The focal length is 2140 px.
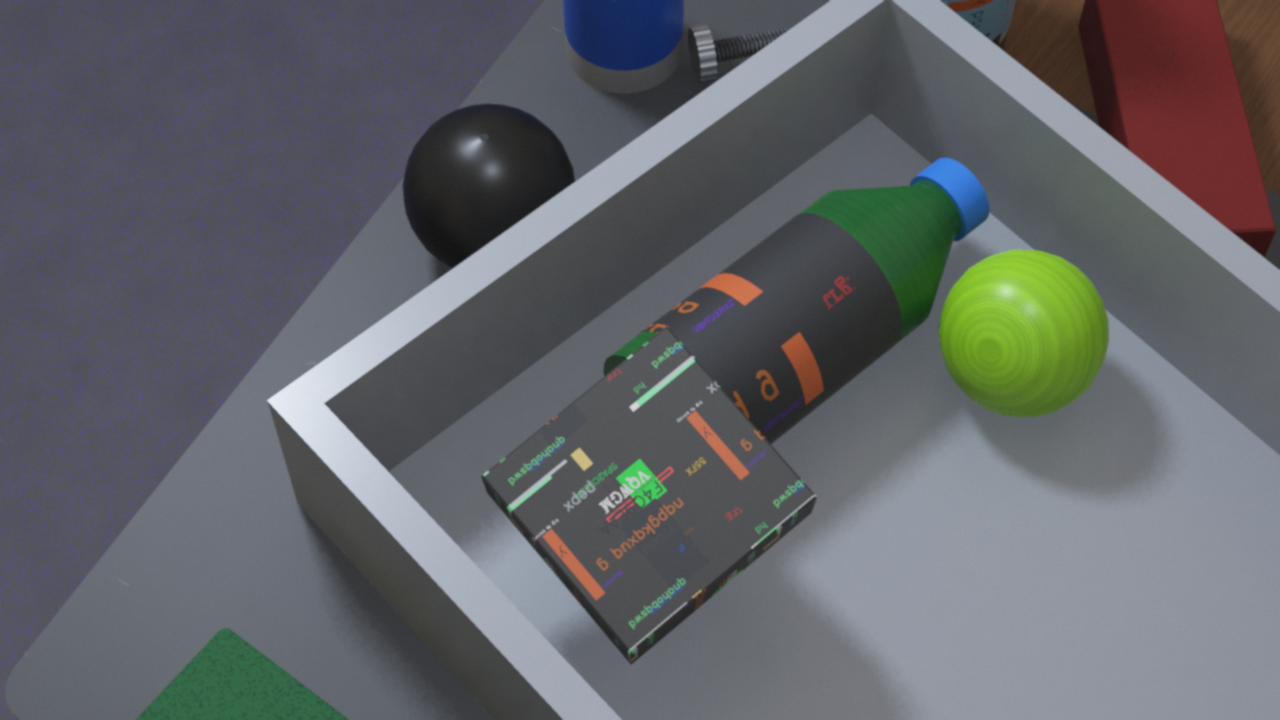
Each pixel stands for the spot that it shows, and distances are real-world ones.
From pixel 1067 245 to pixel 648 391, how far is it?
20.6cm

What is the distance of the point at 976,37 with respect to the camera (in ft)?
2.67

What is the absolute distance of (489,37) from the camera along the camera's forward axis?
6.745ft

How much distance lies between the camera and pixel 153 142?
1.99 metres

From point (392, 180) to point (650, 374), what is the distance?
1.28 metres

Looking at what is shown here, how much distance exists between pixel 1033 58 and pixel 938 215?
0.452ft

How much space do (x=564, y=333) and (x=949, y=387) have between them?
0.15 metres

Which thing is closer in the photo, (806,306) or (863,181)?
(806,306)

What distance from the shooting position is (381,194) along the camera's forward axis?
1.96 m

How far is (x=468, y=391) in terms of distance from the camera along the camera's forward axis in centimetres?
80.0

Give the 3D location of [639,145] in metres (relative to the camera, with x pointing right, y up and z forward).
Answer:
(0.000, 0.079, 0.787)

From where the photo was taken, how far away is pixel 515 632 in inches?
26.98

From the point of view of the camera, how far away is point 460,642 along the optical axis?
0.72 meters

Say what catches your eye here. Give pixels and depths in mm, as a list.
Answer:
- block [1178, 104]: 850 mm
- box [649, 494]: 706 mm

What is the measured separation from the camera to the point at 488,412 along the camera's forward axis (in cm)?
81.1

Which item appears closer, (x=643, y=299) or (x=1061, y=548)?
(x=1061, y=548)

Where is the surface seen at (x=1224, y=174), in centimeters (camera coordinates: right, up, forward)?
(22.7, 7.2, 83.2)
